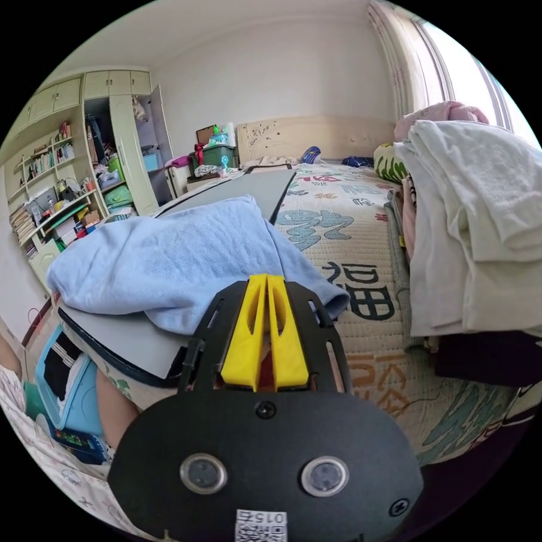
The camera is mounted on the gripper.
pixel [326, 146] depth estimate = 2.03 m.
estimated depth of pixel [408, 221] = 0.23 m.
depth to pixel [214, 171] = 2.11 m.
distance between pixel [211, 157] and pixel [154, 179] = 1.60 m.
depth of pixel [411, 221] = 0.22 m.
